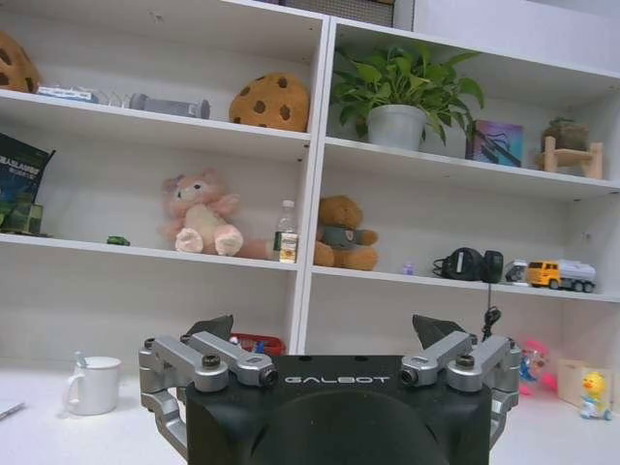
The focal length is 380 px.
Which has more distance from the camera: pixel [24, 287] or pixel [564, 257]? Given pixel [564, 257] and pixel [24, 287], the farther one from the lens is pixel [564, 257].
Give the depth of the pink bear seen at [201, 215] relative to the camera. Measured from the camera, the pink bear seen at [201, 215] is 107.0 centimetres away.
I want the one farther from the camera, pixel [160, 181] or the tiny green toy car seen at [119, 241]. In terms of distance to the camera, between pixel [160, 181] and the tiny green toy car seen at [119, 241] the larger belongs to pixel [160, 181].
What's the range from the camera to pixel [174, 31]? Pixel [174, 31] is at a depth of 112.7 centimetres.
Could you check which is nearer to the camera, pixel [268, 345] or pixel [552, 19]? Between pixel [268, 345] and pixel [552, 19], the one more in the foreground is pixel [268, 345].
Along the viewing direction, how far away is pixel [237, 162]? The range from the camera to pixel [237, 162] is 120.6 centimetres.
